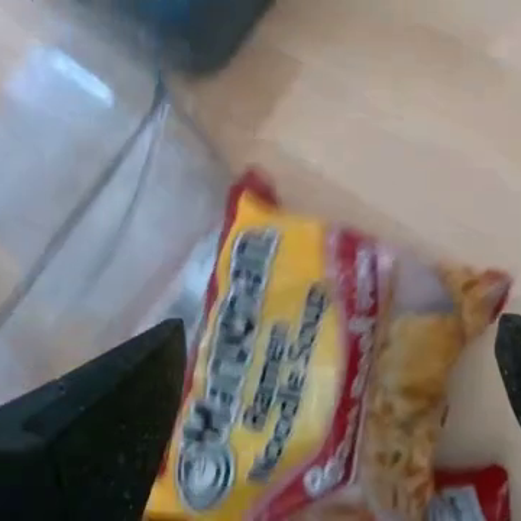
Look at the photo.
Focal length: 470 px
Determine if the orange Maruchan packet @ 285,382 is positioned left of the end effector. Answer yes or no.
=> Yes.
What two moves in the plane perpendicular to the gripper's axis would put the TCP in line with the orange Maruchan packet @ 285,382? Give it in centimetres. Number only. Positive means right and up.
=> -1.5, -3.8
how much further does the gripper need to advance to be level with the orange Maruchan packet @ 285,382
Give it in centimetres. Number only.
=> 3.6
